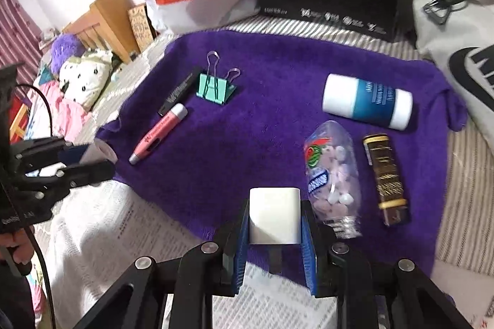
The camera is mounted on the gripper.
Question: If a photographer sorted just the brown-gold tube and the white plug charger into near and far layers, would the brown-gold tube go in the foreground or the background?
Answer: the background

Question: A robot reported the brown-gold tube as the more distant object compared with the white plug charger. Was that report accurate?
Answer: yes

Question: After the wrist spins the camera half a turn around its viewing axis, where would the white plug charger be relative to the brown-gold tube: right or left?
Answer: right

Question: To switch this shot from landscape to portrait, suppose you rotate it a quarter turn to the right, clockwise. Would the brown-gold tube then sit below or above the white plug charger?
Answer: below

